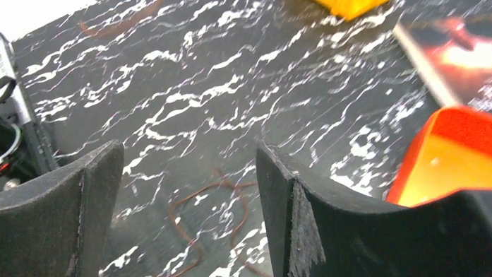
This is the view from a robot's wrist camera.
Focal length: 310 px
Question: What is the current distance between the fingertips and the orange tray @ (453, 157)? Answer in cm. A rough figure will do.
Answer: Estimated at 34 cm.

